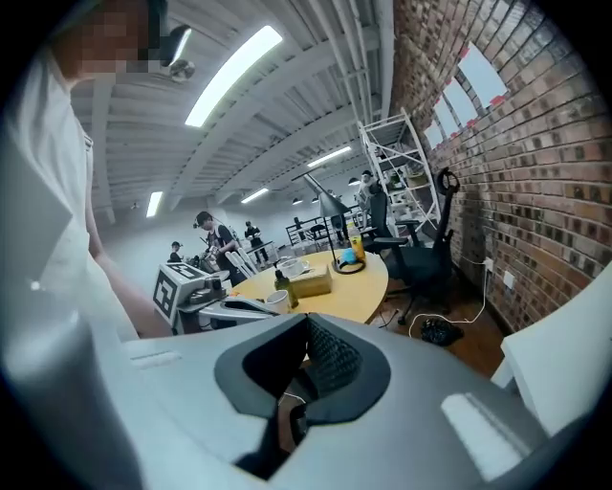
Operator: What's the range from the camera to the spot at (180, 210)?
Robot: 146.4 inches from the camera.
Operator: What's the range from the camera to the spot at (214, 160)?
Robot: 109.4 inches from the camera.
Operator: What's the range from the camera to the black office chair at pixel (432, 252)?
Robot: 31.3 inches from the camera.
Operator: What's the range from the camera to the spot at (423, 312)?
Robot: 39.0 inches from the camera.
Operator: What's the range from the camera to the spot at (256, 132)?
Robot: 97.6 inches from the camera.
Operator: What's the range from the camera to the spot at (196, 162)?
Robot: 88.8 inches from the camera.
